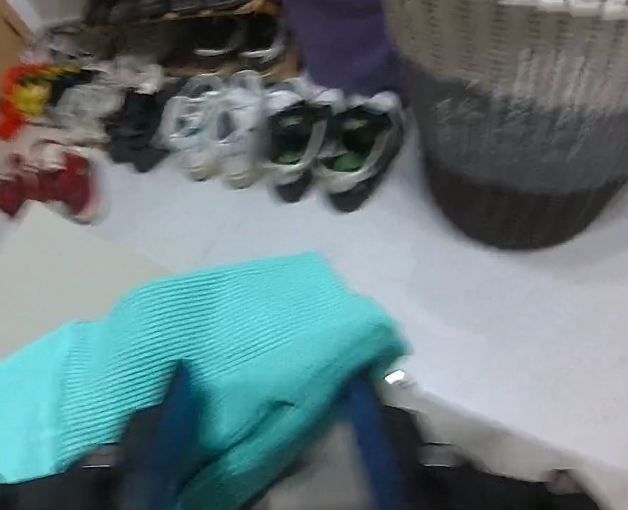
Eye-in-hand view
The estimated depth of the spot at pixel (107, 66) from the camera is 107.4 cm.
The distance from the camera to the spot at pixel (485, 62) is 36.1 cm.
From the lens, the spot at pixel (281, 381) is about 12.3 cm away.
Looking through the camera, the spot at pixel (463, 133) is about 46.6 cm away.
Out of the spot at pixel (129, 333) and the spot at pixel (172, 189), closest to the camera is the spot at pixel (129, 333).
The estimated depth of the spot at pixel (93, 91) from the camera is 95.7 cm.
